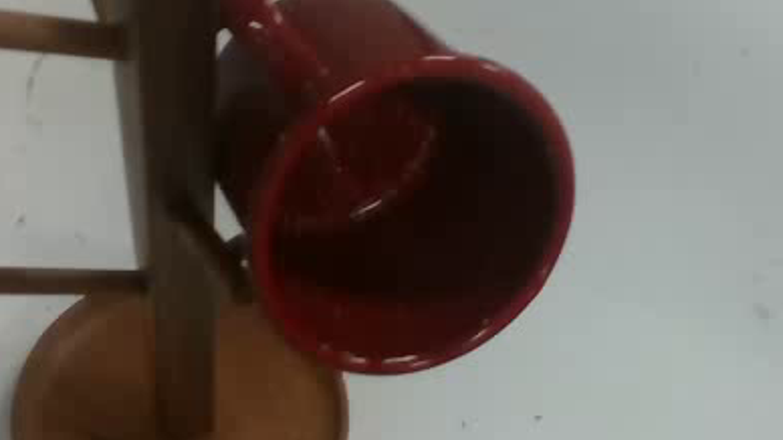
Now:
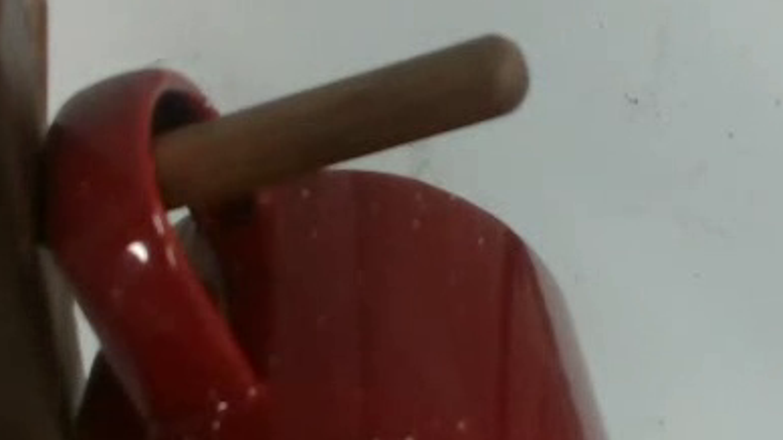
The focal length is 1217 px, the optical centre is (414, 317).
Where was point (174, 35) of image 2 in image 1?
hidden
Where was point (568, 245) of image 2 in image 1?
hidden
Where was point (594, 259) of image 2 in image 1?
hidden
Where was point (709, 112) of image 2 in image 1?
out of view
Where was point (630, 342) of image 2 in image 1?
hidden
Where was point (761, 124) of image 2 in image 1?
out of view
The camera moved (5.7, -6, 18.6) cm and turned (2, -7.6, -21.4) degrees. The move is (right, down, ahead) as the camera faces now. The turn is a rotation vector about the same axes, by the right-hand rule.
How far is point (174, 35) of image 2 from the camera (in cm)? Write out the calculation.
Match in image 1: hidden, so can't triangulate
Depth ~ 50.6 cm
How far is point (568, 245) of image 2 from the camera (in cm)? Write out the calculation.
Match in image 1: hidden, so can't triangulate
Depth ~ 49.6 cm
